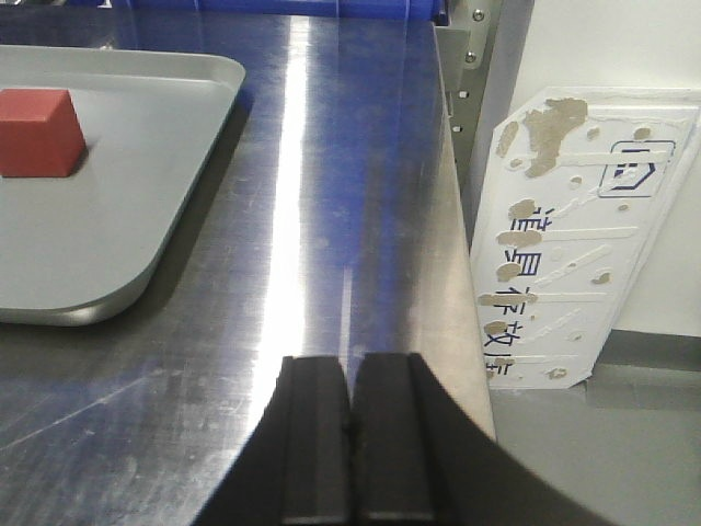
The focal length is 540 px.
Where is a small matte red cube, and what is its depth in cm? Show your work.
Position in the image: (42, 141)
Endpoints: (42, 89), (42, 176)
Size in pixels = 176 - 89 = 87 px
Physical size ≈ 4.7 cm
Distance from the camera = focal length * physical size / size in pixels = 540 * 4.7 / 87 = 29.2 cm
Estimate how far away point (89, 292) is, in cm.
23.7
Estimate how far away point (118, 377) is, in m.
0.212
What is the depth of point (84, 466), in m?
0.185
